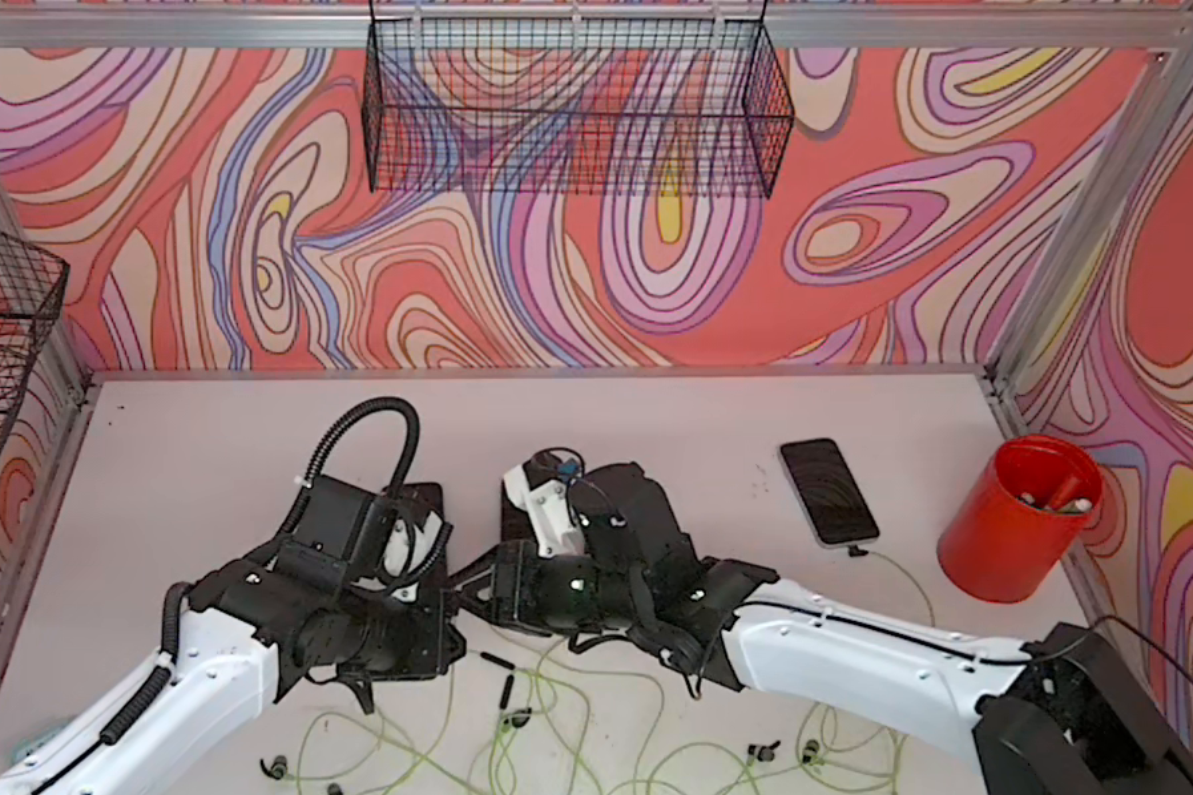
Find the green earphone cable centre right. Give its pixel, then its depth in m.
(647, 778), 0.899 m
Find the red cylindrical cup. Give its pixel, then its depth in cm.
(1034, 497), 101.3 cm
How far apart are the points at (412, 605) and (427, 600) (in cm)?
1.4
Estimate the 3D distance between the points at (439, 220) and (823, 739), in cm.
68.0
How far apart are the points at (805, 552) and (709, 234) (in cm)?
37.6
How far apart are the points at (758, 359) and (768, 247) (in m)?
0.171
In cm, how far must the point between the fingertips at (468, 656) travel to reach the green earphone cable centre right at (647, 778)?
21.8
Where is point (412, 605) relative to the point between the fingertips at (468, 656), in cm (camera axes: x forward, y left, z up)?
-7.7, 4.1, 5.4
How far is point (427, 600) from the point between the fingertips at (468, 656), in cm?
10.6
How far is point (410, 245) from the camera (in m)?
1.126
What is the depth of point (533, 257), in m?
1.139
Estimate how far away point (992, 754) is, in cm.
47.4
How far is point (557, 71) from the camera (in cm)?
97.6
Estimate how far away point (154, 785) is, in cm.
49.7
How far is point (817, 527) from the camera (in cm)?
107.2
